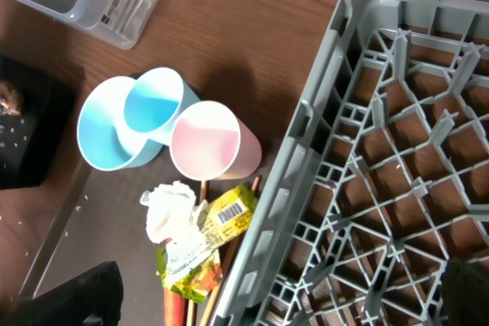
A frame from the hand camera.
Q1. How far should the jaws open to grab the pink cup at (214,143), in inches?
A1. 3.3 in

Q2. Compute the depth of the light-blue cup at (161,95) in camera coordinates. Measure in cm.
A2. 34.9 cm

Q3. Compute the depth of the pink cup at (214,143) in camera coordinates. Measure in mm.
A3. 333 mm

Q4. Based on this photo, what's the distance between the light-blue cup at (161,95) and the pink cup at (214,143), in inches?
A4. 3.3 in

